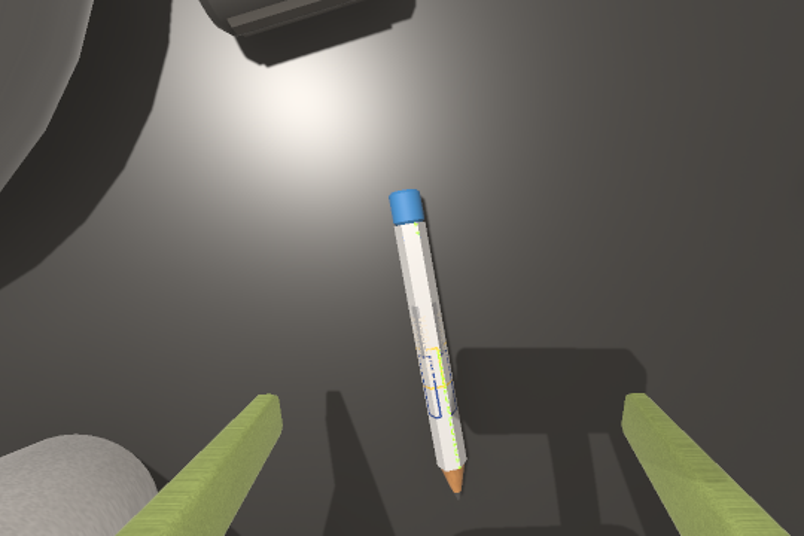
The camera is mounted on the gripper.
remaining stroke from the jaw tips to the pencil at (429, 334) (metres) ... 0.03
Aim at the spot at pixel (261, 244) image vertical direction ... up
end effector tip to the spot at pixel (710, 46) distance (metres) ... 0.16
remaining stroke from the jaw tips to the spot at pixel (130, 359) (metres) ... 0.03
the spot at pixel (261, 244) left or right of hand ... left
